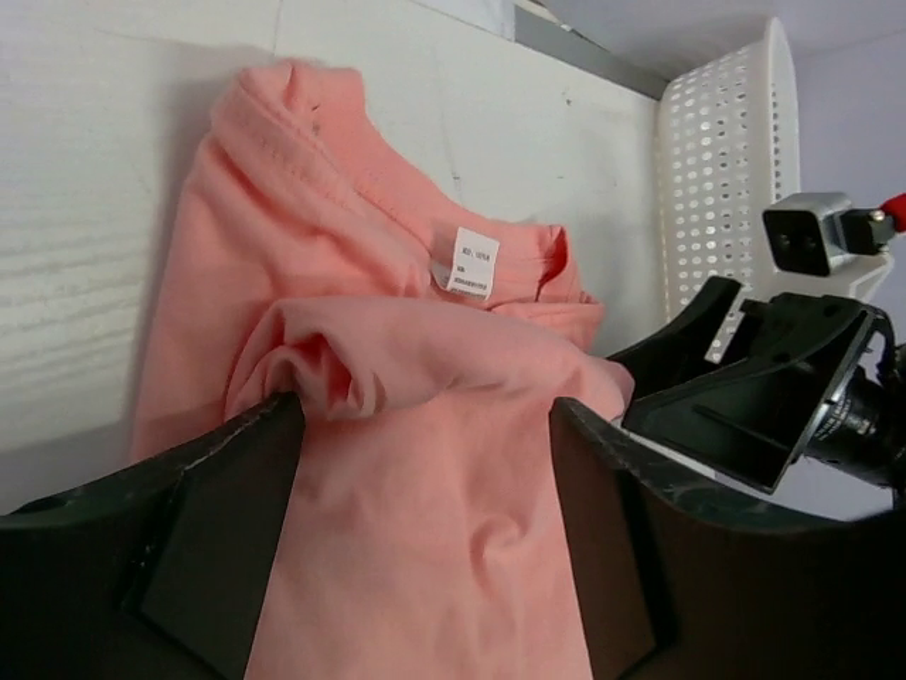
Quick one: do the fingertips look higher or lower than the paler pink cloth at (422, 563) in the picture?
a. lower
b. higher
b
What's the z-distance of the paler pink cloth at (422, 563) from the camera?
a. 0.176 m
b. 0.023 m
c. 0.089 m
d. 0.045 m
a
